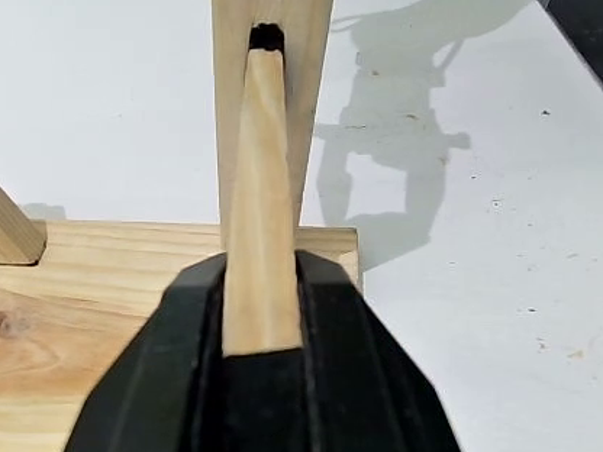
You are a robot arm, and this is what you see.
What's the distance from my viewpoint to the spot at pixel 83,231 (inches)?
About 8.9 inches from the camera.
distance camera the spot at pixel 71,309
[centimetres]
It's about 20.2 centimetres away.
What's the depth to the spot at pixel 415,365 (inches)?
Approximately 2.6 inches.
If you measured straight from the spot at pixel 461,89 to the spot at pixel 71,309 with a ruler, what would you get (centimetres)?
Straight line: 29.3 centimetres.
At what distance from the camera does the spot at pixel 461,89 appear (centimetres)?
33.0 centimetres or so.
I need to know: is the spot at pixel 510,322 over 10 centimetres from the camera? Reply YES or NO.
YES
